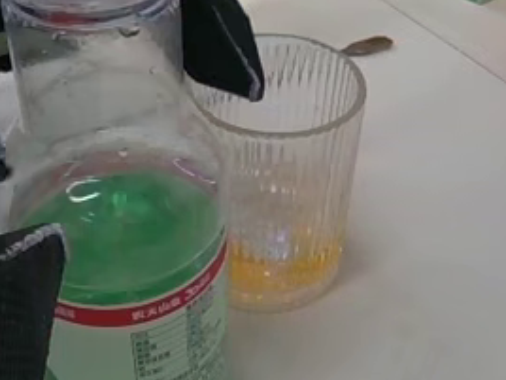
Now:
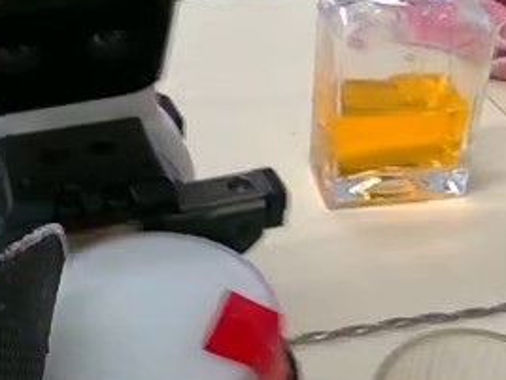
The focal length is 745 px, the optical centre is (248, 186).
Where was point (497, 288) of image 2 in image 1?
hidden
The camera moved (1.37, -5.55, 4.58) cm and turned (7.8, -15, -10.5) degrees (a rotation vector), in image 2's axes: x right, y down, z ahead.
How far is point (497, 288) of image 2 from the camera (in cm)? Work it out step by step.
In image 1: hidden, so can't triangulate
Estimated depth ≈ 39.3 cm
